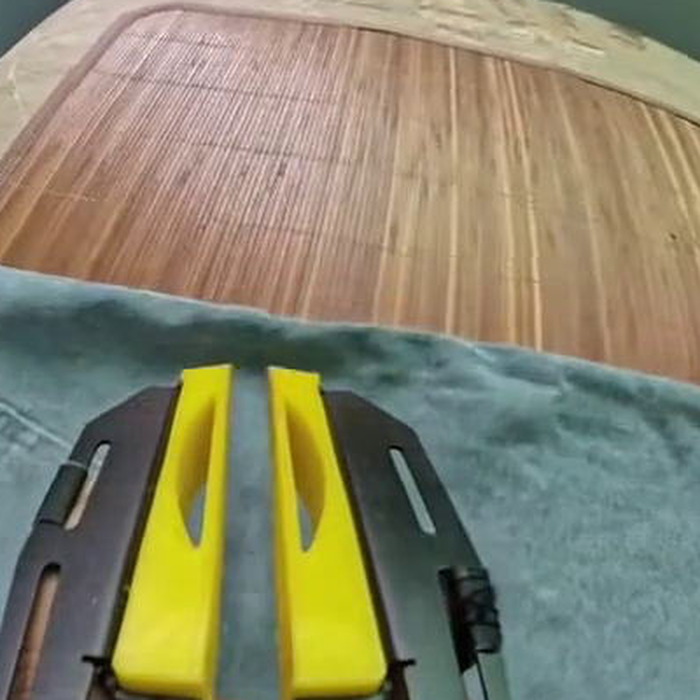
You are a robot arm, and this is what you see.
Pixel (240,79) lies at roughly 35.8 centimetres from the camera.
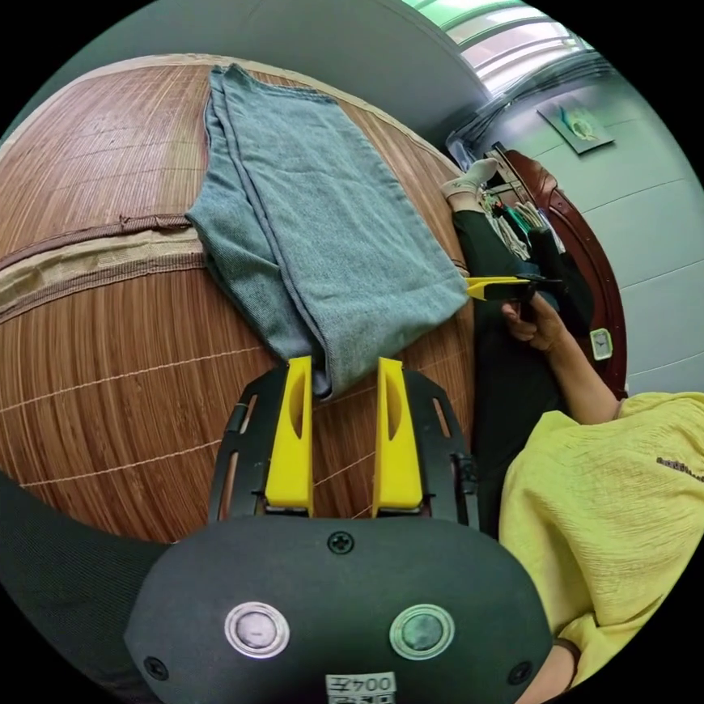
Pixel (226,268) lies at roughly 15.3 centimetres from the camera.
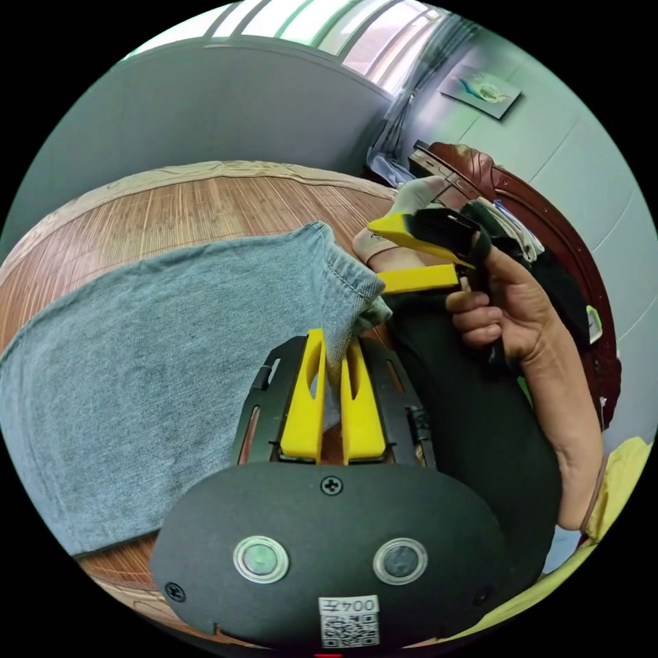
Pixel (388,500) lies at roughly 4.2 centimetres from the camera.
